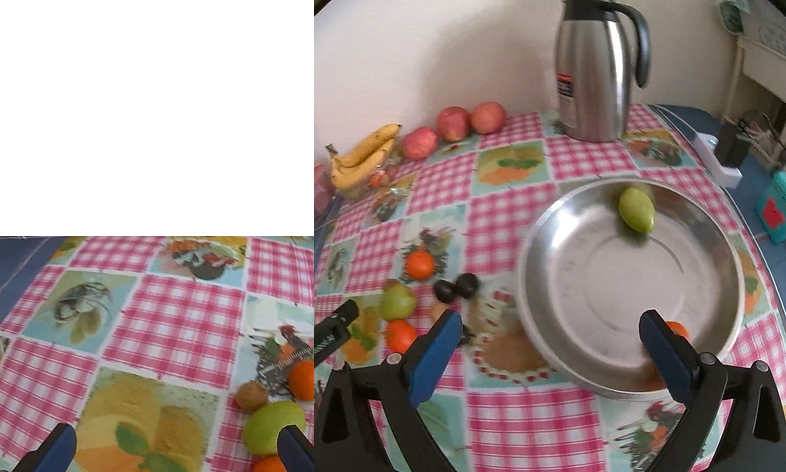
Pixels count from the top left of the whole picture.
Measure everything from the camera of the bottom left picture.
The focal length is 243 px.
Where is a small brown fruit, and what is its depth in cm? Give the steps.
Pixel: (250, 395)
Endpoints: (237, 404), (264, 387)
Size in the image = √((264 - 237)² + (404 - 387)²) = 32 px
Physical size ≈ 2.5 cm
Depth = focal length × physical size / size in the image = 243 × 2.5 / 32 = 19.0 cm
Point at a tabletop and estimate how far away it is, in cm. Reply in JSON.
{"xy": [182, 313], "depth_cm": 25.2}
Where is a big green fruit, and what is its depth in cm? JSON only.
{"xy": [273, 426], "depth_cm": 15.5}
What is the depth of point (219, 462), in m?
0.174
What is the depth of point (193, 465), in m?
0.174
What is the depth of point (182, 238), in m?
0.325
